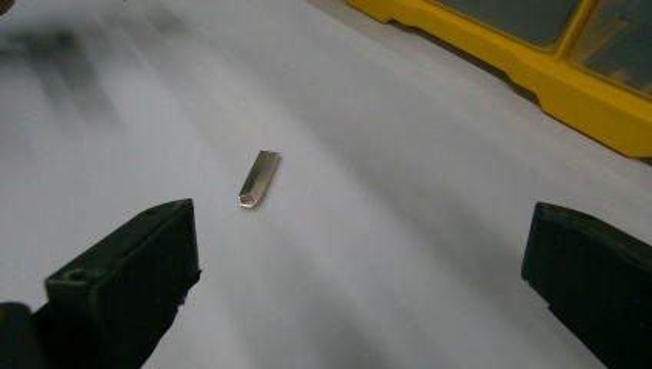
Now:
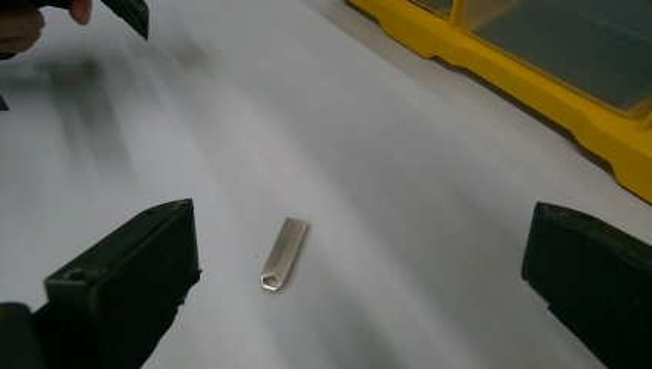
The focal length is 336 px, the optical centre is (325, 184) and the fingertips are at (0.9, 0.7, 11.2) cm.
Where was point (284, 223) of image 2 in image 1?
[258, 156]
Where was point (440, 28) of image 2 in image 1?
out of view
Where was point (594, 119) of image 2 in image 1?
[521, 57]
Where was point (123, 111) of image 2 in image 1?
[105, 73]
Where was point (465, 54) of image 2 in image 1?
[416, 14]
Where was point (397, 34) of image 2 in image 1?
[357, 3]
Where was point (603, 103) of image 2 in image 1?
[527, 43]
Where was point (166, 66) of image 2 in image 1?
[143, 34]
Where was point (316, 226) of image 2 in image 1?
[287, 157]
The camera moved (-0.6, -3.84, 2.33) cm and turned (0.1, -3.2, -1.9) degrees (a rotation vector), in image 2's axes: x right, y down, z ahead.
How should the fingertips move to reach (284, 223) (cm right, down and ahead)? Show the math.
In image 1: (258, 156)
Lens distortion: small
Without the rotation = (258, 156) rotated by (-0.1, 3.2, 1.9) degrees = (278, 155)
Disparity in y = 155 - 223 = -68 px
Pixels from centre = 155 - 184 = -29 px
Depth = (focal length × move down - pixels from centre × move ahead) / disparity = (336 × (-3.84) - (-29) × 2.33) / (-68) = (-1290.24 - (-67.57)) / (-68) = -1222.67 / (-68) = 18.0 cm
Right of the camera = (x - centre x) × depth / focal length = (284 - 325) × 18.0 / 336 = -2.2 cm
Down from the camera = (y - centre y) × depth / focal length = (223 - 184) × 18.0 / 336 = 2.1 cm
From the fingertips = (right, down, depth) - fingertips = (-2.2, 2.1, 18.0) - (0.9, 0.7, 11.2) = (-3.1, 1.4, 6.8) cm
Is that point where the fingertips would close? no
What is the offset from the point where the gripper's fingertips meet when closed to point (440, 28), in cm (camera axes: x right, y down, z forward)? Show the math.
In image 1: out of view, so can't triangulate
Depth ≈ 22.7 cm
Right of the camera = (x - centre x) × depth / focal length = (440 - 325) × 22.7 / 336 = 7.8 cm
Down from the camera = (y - centre y) × depth / focal length = (28 - 184) × 22.7 / 336 = -10.5 cm
From the fingertips = (right, down, depth) - fingertips = (7.8, -10.5, 22.7) - (0.9, 0.7, 11.2) = (6.9, -11.2, 11.5) cm
Is that point where the fingertips would close? no
